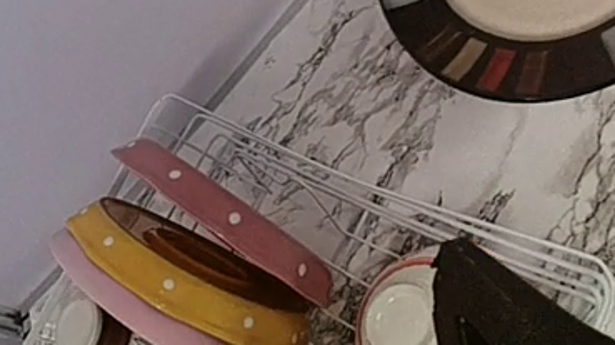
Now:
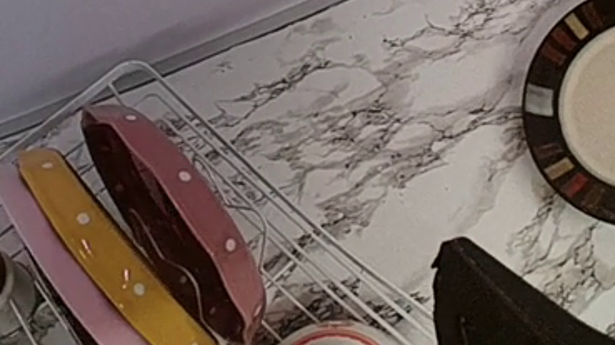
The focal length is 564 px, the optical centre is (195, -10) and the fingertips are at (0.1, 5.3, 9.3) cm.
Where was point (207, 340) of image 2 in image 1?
[265, 313]
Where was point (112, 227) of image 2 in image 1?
[136, 241]
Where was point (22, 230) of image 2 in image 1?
[75, 277]
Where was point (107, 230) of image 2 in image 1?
[132, 245]
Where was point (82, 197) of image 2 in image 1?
[109, 226]
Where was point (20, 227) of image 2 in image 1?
[73, 275]
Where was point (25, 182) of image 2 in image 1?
[71, 232]
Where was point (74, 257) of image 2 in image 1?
[113, 279]
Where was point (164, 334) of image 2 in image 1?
[214, 319]
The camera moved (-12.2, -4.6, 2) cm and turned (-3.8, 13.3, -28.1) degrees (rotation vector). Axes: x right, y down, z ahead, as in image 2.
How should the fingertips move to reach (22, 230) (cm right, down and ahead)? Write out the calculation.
Same point in image 1: (75, 277)
Lens distortion: too large to triangulate
Depth ≈ 26.6 cm
Right of the camera ≈ -9.0 cm
Down from the camera ≈ 12.5 cm
From the fingertips = (right, down, depth) - fingertips = (-9.0, 12.5, 26.6) - (0.1, 5.3, 9.3) = (-9.1, 7.2, 17.3) cm
Would closing now pinch that exact spot? no
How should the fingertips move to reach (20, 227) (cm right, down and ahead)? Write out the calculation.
Same point in image 1: (73, 275)
Lens distortion: too large to triangulate
Depth ≈ 26.8 cm
Right of the camera ≈ -9.2 cm
Down from the camera ≈ 12.4 cm
From the fingertips = (right, down, depth) - fingertips = (-9.2, 12.4, 26.8) - (0.1, 5.3, 9.3) = (-9.3, 7.1, 17.5) cm
Would closing now pinch that exact spot? no
